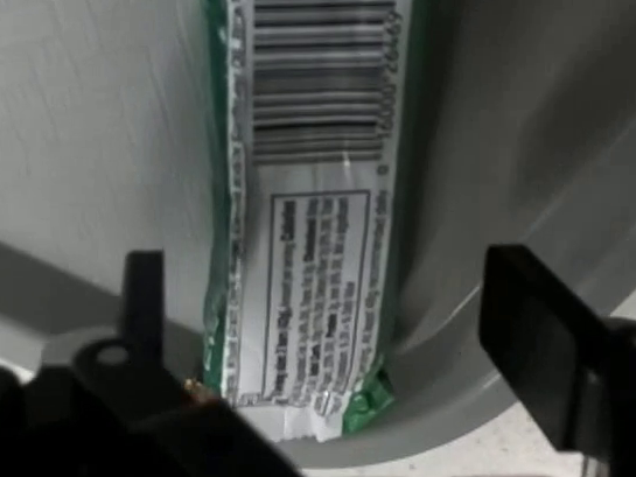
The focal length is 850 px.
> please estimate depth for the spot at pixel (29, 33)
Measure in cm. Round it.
~17 centimetres
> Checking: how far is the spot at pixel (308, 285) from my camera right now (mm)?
~189 millimetres
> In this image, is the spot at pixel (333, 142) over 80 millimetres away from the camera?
Yep
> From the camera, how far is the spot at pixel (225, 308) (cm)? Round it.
~19 centimetres
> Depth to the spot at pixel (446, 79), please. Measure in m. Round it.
~0.19 metres
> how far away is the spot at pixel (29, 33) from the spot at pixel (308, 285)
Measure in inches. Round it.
~3 inches
